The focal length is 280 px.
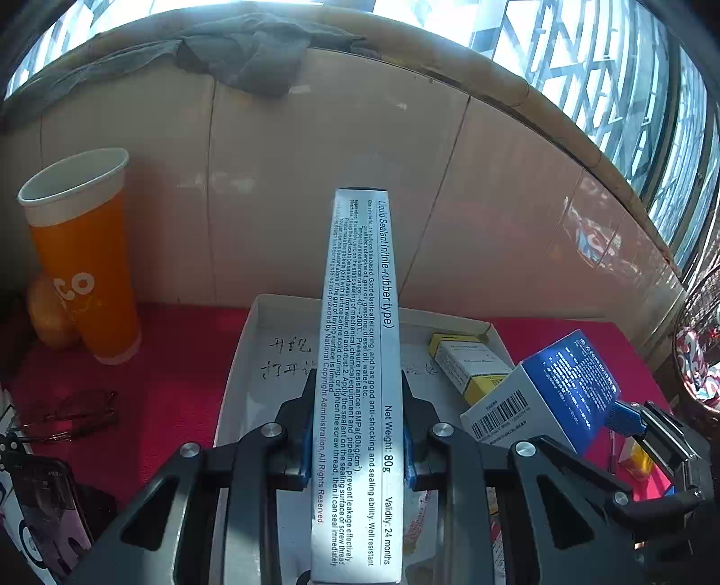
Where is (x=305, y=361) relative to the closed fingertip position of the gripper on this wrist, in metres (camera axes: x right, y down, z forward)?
(-0.045, 0.015, 0.111)

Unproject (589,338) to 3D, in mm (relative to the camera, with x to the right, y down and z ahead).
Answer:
(458, 64, 399)

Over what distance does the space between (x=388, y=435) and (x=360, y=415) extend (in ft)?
0.035

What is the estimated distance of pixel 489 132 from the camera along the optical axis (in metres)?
0.193

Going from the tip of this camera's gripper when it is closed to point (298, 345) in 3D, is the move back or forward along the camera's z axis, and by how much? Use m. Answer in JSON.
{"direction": "forward", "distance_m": 0.121}

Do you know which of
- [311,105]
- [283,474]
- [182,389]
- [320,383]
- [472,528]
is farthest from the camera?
[182,389]

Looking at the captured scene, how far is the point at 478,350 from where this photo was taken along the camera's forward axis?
255 millimetres

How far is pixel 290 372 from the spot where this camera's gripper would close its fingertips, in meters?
0.116

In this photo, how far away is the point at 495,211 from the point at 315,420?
27.0 cm

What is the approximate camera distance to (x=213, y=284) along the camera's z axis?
0.802 ft

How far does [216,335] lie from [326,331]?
184mm

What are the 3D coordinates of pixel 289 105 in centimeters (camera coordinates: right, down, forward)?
(-4.8, -14.3, 15.7)

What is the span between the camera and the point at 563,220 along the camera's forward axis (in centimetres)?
27.7

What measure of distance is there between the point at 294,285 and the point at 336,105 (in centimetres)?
16.9

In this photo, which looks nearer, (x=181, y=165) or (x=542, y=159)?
(x=181, y=165)

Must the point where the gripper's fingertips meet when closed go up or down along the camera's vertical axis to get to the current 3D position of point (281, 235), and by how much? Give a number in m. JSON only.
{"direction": "up", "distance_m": 0.095}

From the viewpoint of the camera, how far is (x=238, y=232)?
21.6 cm

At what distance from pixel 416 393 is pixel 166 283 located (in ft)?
0.870

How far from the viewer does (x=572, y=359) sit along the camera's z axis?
0.102m

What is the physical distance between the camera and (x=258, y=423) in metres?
0.189

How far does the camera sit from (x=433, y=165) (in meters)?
0.211

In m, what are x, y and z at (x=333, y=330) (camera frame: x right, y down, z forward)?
(-0.008, 0.009, 0.098)

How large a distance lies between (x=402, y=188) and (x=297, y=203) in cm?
8.9

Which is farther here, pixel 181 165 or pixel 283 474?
pixel 181 165

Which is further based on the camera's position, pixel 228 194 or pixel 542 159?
pixel 542 159

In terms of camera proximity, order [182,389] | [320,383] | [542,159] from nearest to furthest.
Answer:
[320,383] < [182,389] < [542,159]

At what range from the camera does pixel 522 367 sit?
0.307 ft
